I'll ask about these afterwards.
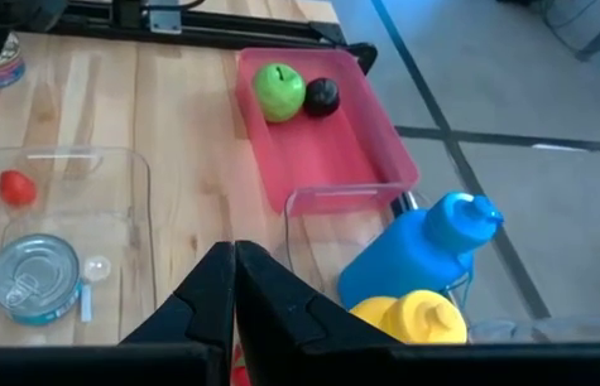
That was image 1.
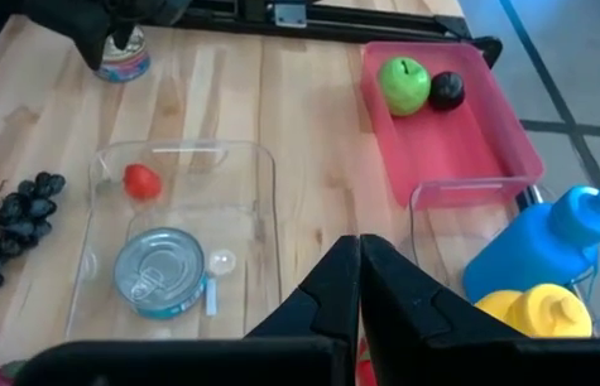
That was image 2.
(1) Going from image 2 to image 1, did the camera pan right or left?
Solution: right
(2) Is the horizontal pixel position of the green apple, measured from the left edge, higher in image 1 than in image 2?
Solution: no
